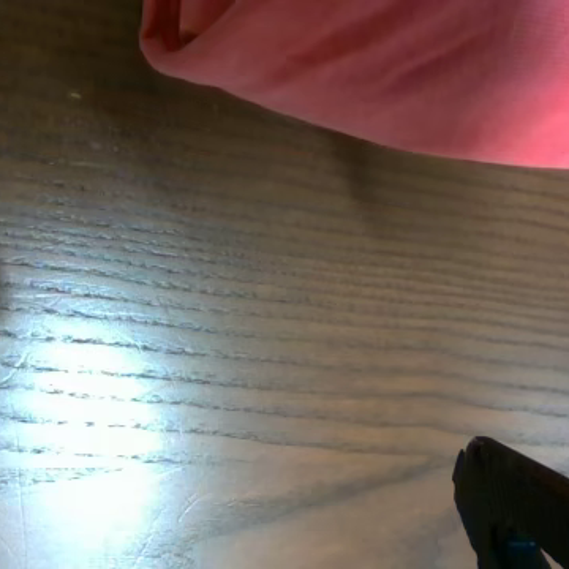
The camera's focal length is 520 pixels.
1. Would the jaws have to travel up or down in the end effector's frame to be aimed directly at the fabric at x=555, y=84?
up
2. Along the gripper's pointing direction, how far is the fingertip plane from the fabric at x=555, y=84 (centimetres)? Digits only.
5.8
